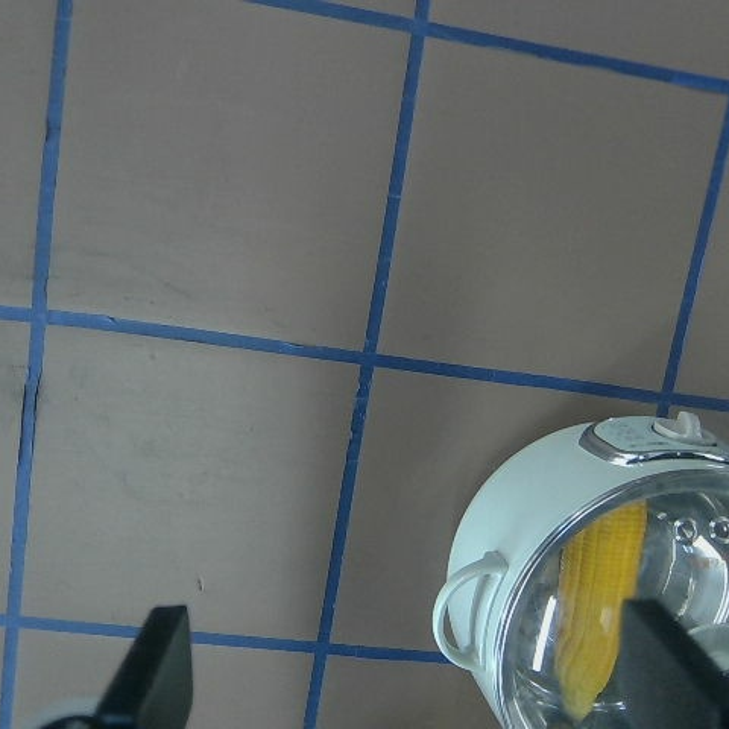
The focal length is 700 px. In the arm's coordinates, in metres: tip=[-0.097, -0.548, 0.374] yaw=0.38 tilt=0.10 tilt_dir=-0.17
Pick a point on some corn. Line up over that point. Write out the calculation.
Corn: pixel (602, 558)
Going straight down, the gripper lands at: (318, 365)
Error right in the image ≈ 0.185 m
Error up in the image ≈ -0.122 m
Image right, in the arm's axes = (cos(yaw), sin(yaw)) = (cos(0.38), sin(0.38)) = (0.929, 0.371)
Image up, in the arm's axes = (-sin(yaw), cos(yaw)) = (-0.371, 0.929)
Move = error right × image right + error up × image up = 0.185 × (0.929, 0.371) + (-0.122) × (-0.371, 0.929) = (0.217, -0.045) m
Target = tip + move = (-0.097, -0.548) + (0.217, -0.045) = (0.120, -0.593) m
Distance to move = √(0.217² + (-0.045)²) = 0.222 m
Lined up already (within 0.02 m)? 0.222 ≥ 0.02, so no
